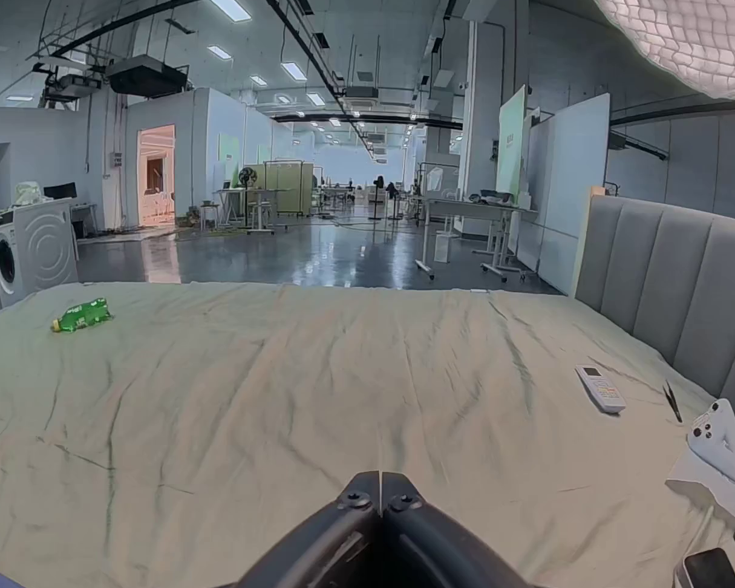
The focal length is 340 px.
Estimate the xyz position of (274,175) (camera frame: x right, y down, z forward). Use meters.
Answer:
(-1.872, -2.412, 6.595)

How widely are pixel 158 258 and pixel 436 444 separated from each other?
185.11 inches

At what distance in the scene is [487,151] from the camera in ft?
17.521

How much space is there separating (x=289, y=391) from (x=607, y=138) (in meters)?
2.761

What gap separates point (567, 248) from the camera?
8.830 feet

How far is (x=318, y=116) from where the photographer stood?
6.728 m

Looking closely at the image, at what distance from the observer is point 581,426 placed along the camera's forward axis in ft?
1.314

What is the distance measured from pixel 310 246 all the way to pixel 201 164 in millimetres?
3647

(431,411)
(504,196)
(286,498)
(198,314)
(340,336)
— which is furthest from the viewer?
(504,196)

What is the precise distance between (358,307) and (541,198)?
10.873 feet

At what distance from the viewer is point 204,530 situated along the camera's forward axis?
24.4cm

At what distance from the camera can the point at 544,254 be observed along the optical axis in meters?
3.224

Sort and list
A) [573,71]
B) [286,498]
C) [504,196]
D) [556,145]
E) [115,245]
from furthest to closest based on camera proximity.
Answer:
[573,71] > [115,245] > [504,196] > [556,145] > [286,498]

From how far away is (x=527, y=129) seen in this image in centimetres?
338.8

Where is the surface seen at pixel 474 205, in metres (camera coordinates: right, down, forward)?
(0.980, -0.831, 3.033)

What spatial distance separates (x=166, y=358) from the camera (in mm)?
548

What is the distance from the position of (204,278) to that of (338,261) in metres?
1.455

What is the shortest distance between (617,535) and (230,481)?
0.412 metres

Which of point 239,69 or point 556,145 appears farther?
point 239,69

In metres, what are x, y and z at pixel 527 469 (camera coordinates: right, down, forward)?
(0.185, 0.201, 0.333)

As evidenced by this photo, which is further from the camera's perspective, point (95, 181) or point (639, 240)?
point (95, 181)

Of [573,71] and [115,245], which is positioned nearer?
[115,245]

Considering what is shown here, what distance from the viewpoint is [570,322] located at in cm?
79.3
